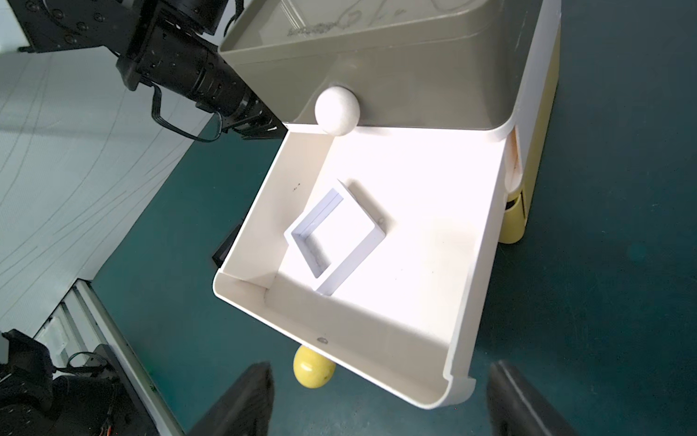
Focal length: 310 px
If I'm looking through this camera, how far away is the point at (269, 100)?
The point at (269, 100) lies at roughly 244 mm from the camera.

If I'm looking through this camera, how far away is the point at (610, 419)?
The point at (610, 419) lies at roughly 208 mm from the camera.

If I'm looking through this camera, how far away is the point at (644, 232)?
The point at (644, 232) lies at roughly 243 mm from the camera.

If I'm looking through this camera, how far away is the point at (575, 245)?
The point at (575, 245) lies at roughly 262 mm from the camera.

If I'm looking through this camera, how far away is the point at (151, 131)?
The point at (151, 131) lies at roughly 636 mm from the camera.

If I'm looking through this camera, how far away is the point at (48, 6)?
The point at (48, 6) lies at roughly 243 mm from the camera.

